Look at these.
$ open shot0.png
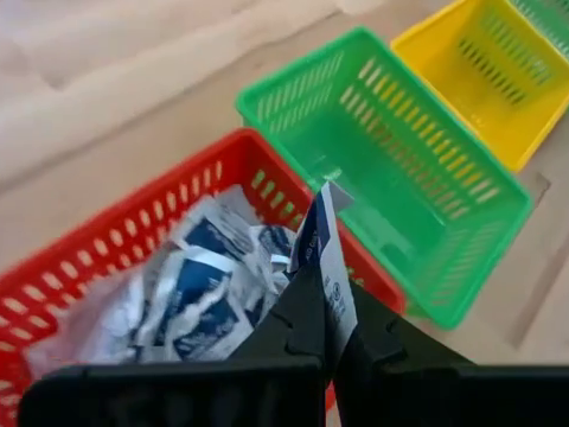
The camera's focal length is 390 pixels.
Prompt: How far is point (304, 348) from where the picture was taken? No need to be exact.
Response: Approximately 63 mm.

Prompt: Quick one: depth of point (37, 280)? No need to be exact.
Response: That's 141 mm.

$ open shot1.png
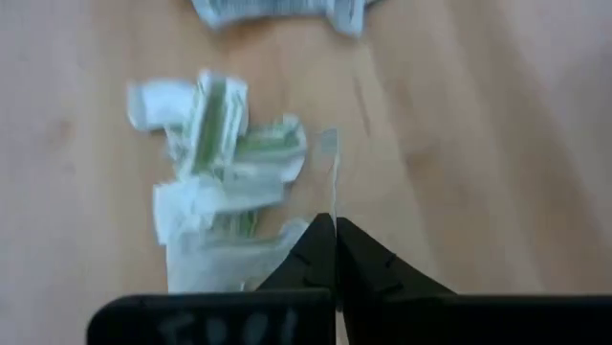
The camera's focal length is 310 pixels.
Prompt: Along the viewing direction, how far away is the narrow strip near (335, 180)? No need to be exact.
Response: That's 136 mm.

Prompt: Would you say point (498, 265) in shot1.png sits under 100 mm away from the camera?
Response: Nope.

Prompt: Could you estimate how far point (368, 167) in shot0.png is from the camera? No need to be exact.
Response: Close to 268 mm.

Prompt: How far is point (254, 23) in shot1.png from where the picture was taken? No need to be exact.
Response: 147 mm or so.

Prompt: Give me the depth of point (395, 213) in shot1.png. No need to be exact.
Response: I'd estimate 134 mm.

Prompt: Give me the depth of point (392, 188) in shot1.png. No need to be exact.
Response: Roughly 136 mm from the viewpoint.

